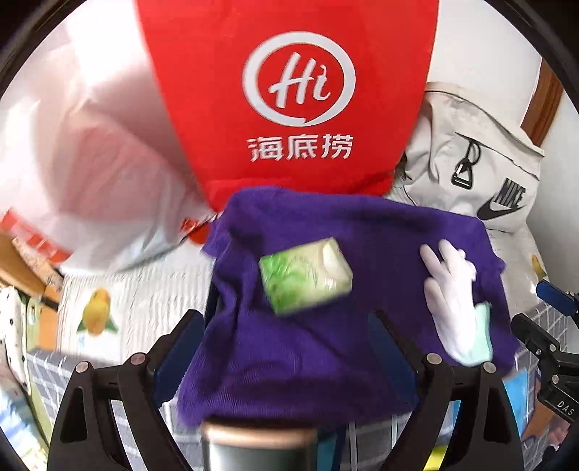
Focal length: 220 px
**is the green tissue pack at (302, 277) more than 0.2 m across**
nope

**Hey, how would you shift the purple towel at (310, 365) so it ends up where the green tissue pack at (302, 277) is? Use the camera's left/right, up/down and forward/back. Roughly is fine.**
left by 0.01 m, up by 0.08 m and forward by 0.02 m

